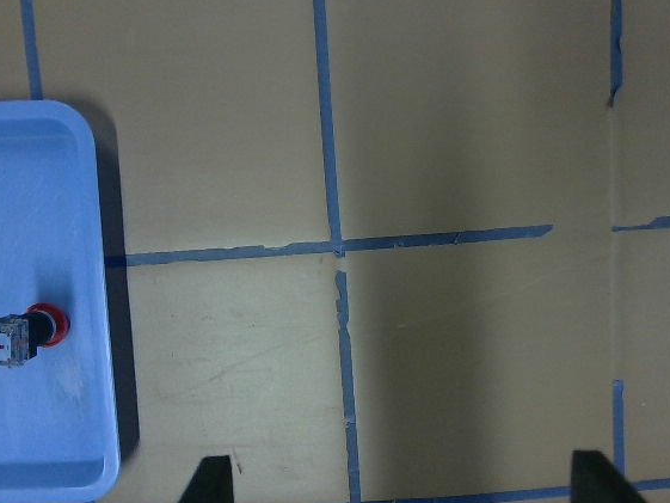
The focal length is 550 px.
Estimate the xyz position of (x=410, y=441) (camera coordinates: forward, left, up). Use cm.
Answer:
(49.1, -6.7, -17.1)

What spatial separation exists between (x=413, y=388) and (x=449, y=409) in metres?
0.037

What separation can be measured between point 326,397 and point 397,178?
20.1cm

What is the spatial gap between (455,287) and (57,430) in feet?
1.224

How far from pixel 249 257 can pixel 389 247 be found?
0.121m

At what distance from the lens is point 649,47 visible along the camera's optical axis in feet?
1.490

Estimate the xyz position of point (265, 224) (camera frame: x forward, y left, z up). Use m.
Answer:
(0.476, 0.059, 0.023)

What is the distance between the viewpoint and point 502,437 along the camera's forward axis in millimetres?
489

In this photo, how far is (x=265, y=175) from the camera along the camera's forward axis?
0.472m

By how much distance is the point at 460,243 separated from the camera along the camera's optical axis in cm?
47.3

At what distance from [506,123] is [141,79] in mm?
306

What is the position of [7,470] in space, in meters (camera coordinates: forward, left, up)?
(0.494, 0.290, -0.194)

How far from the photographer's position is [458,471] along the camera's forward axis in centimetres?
49.2

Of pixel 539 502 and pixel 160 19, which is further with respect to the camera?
pixel 539 502

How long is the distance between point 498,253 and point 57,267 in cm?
37.8

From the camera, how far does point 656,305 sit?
18.67 inches

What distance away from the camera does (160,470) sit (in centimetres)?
49.9

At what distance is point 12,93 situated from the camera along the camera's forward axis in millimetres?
471

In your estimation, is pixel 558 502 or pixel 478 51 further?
pixel 558 502

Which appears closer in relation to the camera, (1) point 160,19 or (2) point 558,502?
(1) point 160,19

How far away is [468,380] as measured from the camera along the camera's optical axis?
48.4cm
